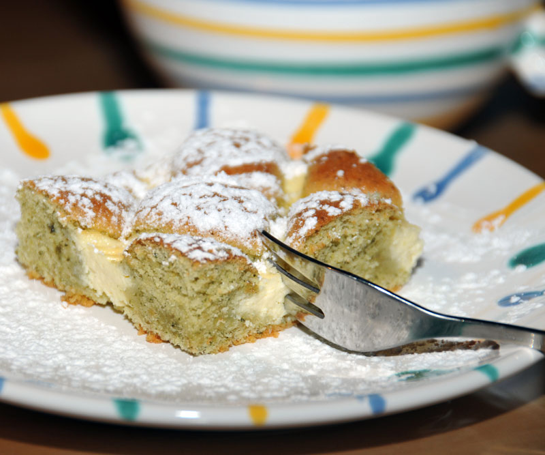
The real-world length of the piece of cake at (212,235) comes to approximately 12 cm.
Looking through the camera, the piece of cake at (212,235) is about 33 cm away.
